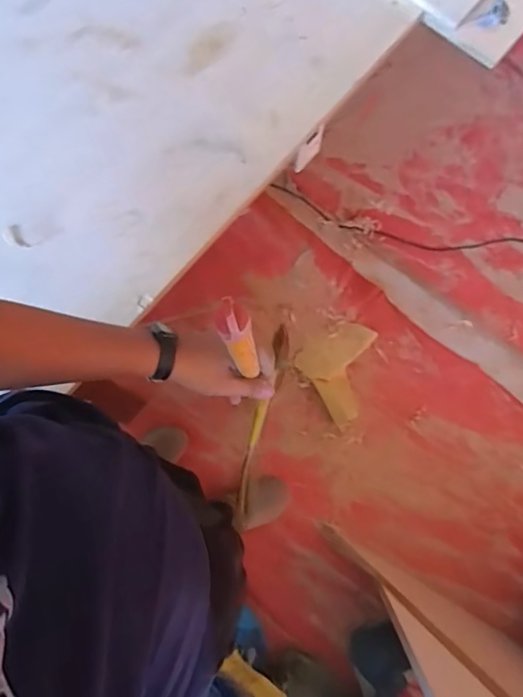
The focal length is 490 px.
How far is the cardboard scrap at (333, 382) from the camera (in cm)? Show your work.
Edge pixels: (363, 325), (337, 426)
Actual size ≈ 31.1 cm
Size in the image = √((363 − 337)² + (426 − 325)²) = 104 px
Depth = focal length × actual size ÷ size in the image = 490 × 31.1 ÷ 104 = 146.5 cm
